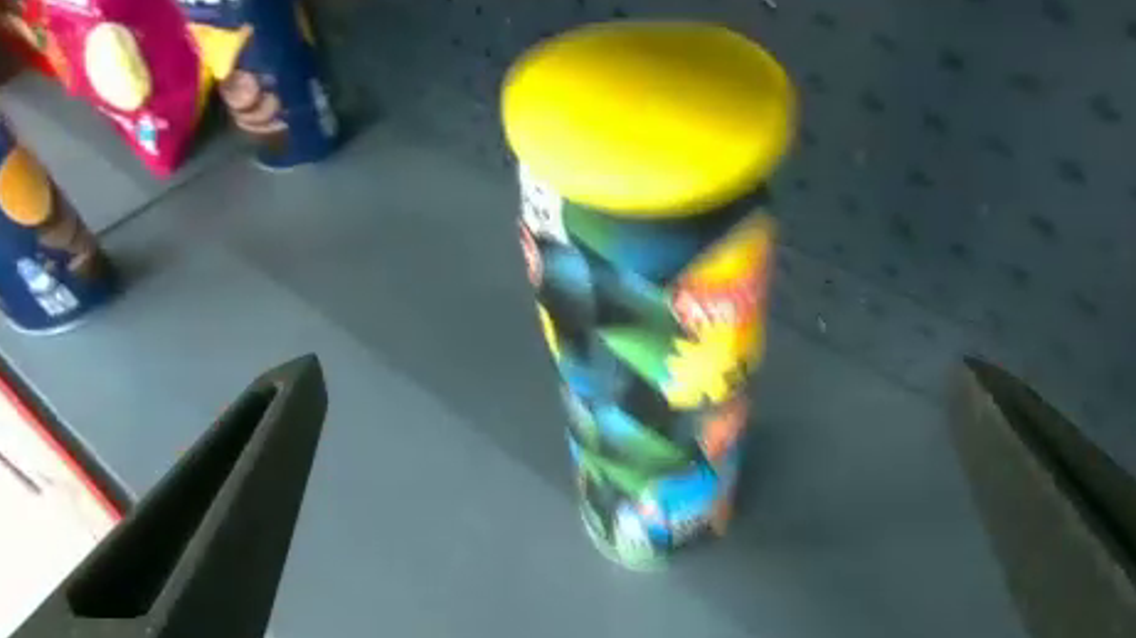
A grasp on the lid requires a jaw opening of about 0.067 meters.
